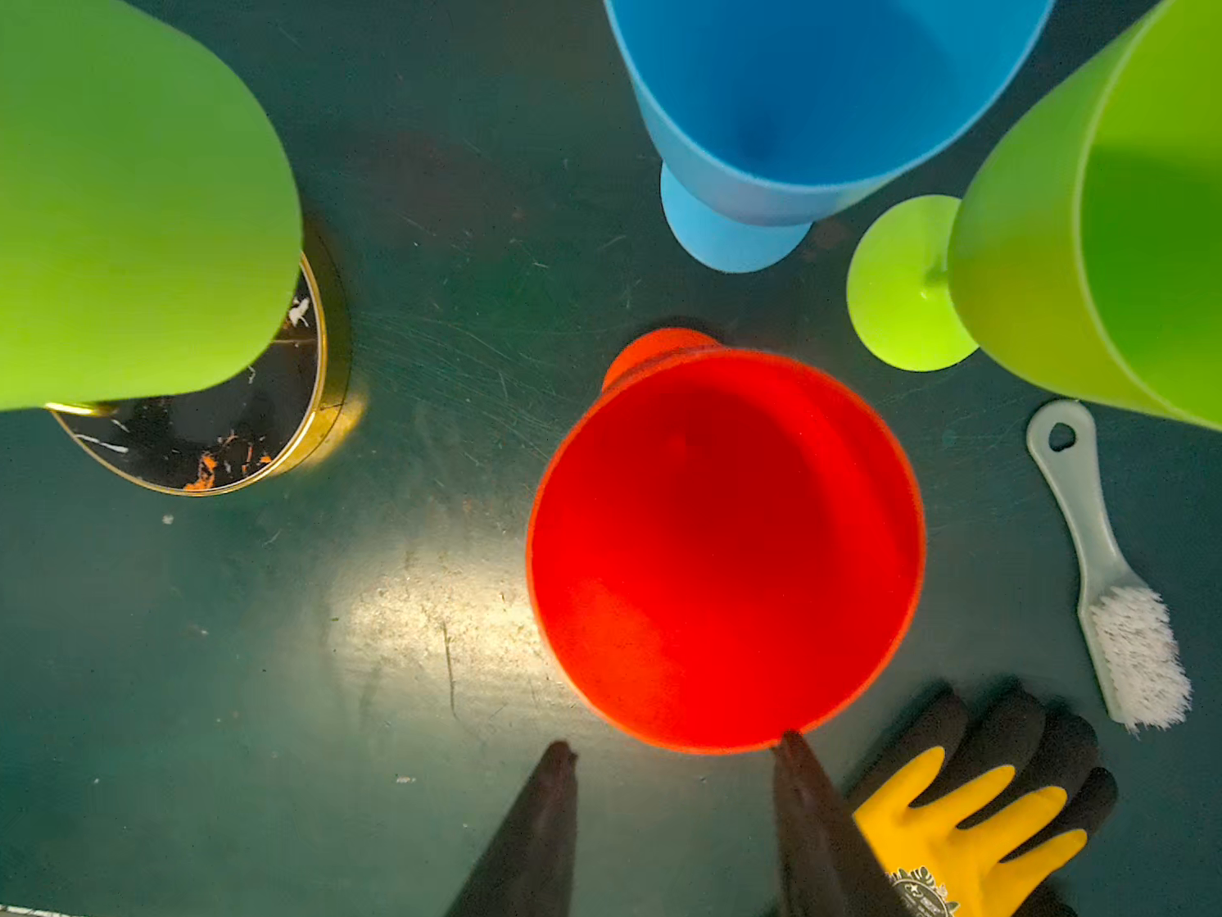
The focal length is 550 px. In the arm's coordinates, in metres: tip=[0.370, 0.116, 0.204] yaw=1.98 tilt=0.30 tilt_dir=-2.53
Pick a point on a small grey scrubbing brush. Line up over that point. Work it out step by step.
Small grey scrubbing brush: pixel (1126, 626)
Spot straight below the gripper: (681, 488)
Offset right in the picture ≈ 0.217 m
Offset up in the picture ≈ -0.058 m
Picture right, in the arm's axes = (cos(yaw), sin(yaw)) = (cos(1.98), sin(1.98)) = (-0.398, 0.917)
Picture up, in the arm's axes = (-sin(yaw), cos(yaw)) = (-0.917, -0.398)
Move = offset right * picture right + offset up * picture up = 0.217 * (-0.398, 0.917) + (-0.058) * (-0.917, -0.398) = (-0.033, 0.222) m
New position = tip + move = (0.370, 0.116) + (-0.033, 0.222) = (0.337, 0.338) m
Length of the move = sqrt((-0.033)^2 + 0.222^2) = 0.224 m
Lined up to begin with (within 0.02 m)? 0.224 >= 0.02, so no
